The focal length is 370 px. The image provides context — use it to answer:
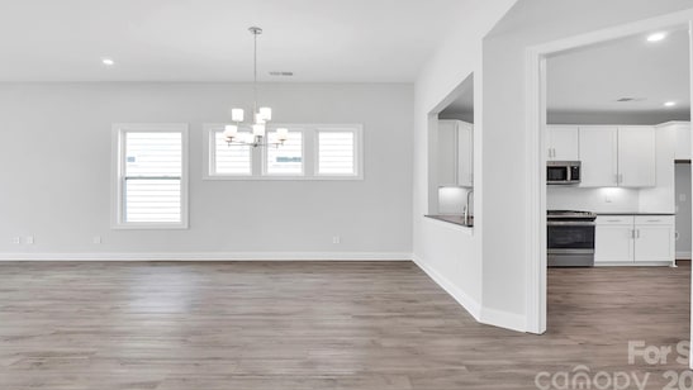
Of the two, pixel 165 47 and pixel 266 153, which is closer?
pixel 165 47

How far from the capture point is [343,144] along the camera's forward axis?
20.9 feet

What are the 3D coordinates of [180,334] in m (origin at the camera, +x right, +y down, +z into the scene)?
(-1.30, 1.10, 2.98)

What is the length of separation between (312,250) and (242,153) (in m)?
2.01

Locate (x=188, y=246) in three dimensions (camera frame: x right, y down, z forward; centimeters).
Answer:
(-262, 85, 627)

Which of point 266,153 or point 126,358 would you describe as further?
point 266,153

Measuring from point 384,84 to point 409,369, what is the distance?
4955 millimetres

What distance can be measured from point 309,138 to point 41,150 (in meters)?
4.47

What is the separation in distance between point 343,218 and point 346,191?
0.45 metres

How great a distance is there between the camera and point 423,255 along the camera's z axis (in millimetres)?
5530

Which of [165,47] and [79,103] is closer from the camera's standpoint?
[165,47]

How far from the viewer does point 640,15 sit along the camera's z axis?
2.46 m

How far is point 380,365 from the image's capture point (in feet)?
7.91

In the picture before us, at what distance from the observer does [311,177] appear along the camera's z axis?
6293mm

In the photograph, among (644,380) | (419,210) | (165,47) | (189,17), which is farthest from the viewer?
(419,210)

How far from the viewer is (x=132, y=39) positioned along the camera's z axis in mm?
4544

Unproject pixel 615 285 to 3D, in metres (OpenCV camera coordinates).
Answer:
(3.39, 1.14, 4.68)

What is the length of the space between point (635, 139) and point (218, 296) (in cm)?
706

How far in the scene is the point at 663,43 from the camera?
373cm

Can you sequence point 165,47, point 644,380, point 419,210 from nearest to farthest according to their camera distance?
1. point 644,380
2. point 165,47
3. point 419,210

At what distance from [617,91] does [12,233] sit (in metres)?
9.86

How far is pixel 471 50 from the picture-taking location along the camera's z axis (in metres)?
3.41

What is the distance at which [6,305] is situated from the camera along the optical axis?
379 cm
